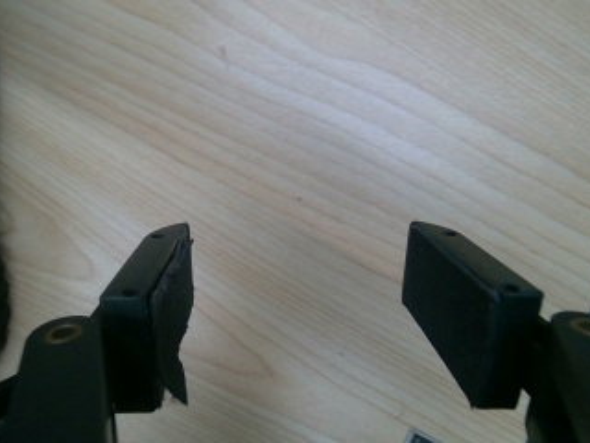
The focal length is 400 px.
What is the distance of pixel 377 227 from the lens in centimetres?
16.4

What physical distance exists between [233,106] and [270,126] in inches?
0.67

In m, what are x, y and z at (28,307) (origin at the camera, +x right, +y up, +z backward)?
(-0.104, -0.033, -0.148)

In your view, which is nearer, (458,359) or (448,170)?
(458,359)

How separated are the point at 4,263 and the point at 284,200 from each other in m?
0.11

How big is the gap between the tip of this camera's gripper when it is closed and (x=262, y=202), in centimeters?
5.1

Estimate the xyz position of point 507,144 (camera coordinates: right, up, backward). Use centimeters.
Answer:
(8.7, 3.1, -17.1)

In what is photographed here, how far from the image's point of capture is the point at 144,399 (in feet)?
0.23

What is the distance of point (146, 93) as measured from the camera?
0.514 feet

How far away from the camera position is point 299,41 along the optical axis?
0.16 metres

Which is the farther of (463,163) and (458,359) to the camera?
(463,163)

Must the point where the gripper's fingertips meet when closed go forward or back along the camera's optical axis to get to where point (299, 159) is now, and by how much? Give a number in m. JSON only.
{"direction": "forward", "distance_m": 0.049}

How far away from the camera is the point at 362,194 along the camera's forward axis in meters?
0.16

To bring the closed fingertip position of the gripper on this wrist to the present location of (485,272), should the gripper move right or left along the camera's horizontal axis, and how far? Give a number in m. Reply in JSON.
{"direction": "right", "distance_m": 0.036}

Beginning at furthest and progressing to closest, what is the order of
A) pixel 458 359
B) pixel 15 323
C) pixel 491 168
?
pixel 491 168, pixel 15 323, pixel 458 359

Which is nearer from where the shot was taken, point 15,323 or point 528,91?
point 15,323

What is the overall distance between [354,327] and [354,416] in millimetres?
34

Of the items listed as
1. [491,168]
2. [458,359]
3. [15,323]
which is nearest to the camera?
[458,359]

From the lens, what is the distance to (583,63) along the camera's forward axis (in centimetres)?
17.6

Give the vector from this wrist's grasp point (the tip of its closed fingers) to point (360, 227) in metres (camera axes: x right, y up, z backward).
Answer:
(0.026, 0.004, -0.050)

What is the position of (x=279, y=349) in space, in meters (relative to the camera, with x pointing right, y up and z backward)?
(-0.006, -0.050, -0.157)

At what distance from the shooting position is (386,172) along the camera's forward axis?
6.50 inches

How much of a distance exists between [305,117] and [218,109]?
0.04 m

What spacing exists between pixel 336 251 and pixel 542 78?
0.11 meters

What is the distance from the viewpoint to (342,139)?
0.16m

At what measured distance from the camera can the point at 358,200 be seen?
0.536 ft
